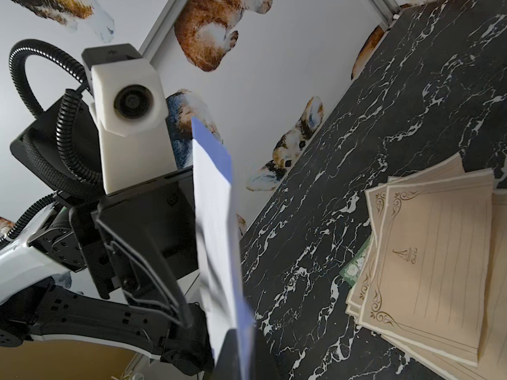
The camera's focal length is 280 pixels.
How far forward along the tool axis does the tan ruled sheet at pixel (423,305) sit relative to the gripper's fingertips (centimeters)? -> 15.7 cm
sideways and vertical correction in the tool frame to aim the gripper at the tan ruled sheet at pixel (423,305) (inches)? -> right 7.4 in, down 6.3 in
